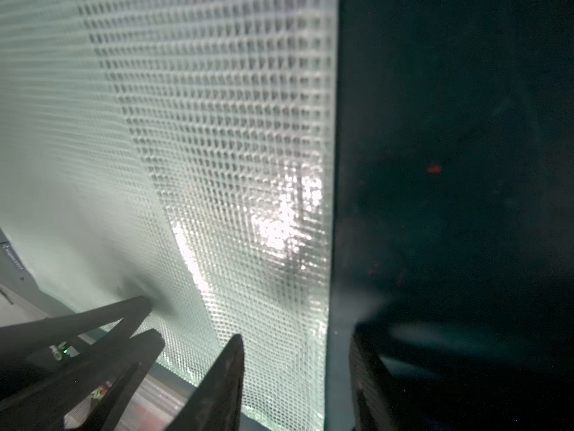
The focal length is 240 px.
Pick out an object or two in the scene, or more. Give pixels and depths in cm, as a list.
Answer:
- bag (239, 148): 7.9 cm

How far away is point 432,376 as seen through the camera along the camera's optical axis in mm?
88

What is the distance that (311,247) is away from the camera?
8.6 centimetres

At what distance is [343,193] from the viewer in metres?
0.071

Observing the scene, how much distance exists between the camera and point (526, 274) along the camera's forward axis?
0.061 metres

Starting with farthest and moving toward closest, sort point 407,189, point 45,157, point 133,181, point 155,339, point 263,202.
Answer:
point 155,339, point 45,157, point 133,181, point 263,202, point 407,189

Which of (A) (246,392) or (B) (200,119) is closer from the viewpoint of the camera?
(B) (200,119)

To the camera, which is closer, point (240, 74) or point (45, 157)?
point (240, 74)

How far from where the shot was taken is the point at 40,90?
4.11 inches

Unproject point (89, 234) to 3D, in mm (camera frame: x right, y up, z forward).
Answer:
(-127, -11, 153)

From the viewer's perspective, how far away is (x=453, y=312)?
0.073 metres

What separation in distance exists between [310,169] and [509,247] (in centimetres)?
5.4

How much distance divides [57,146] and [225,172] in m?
0.101

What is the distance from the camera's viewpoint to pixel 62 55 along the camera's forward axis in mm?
89

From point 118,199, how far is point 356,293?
119mm

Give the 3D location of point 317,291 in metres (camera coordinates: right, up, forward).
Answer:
(0.012, -0.027, 0.094)

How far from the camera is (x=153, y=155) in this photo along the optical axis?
0.095m

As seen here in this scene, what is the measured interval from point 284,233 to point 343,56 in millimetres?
53
